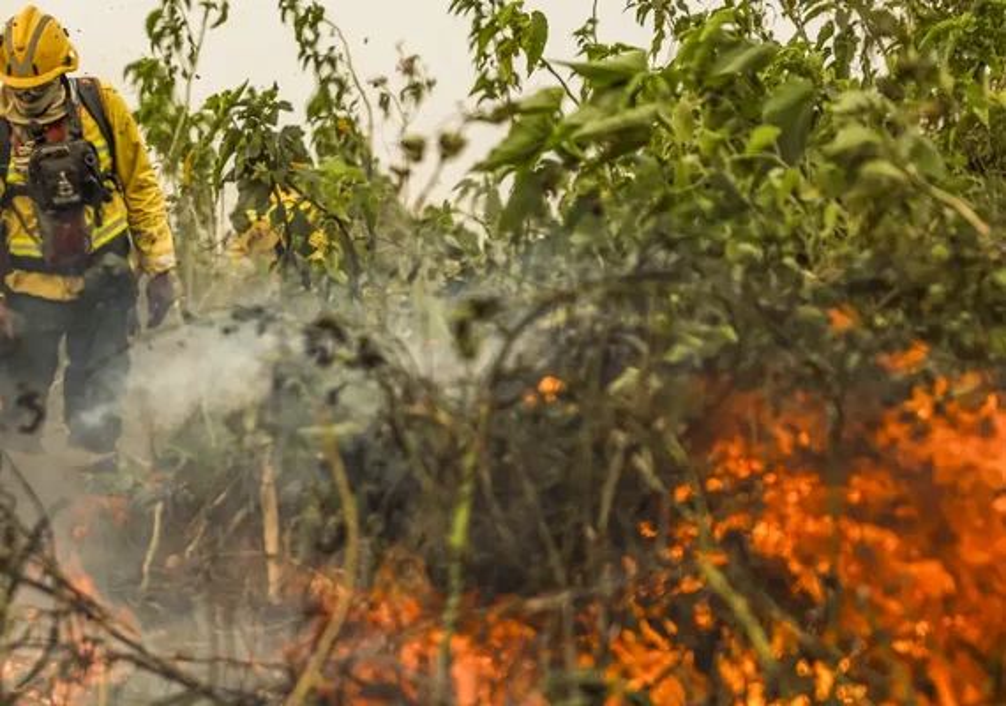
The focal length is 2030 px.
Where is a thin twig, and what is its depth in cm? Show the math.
Pixel: (152, 546)
Opposite edges: (142, 592), (161, 502)
Apparent size = √((161 - 142)² + (592 - 502)²) = 92 px
Actual size ≈ 22.6 cm
Distance = focal length × actual size / apparent size = 2030 × 22.6 / 92 = 498.7 cm
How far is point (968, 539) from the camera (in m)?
4.435
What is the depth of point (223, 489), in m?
4.944
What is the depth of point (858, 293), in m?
4.509
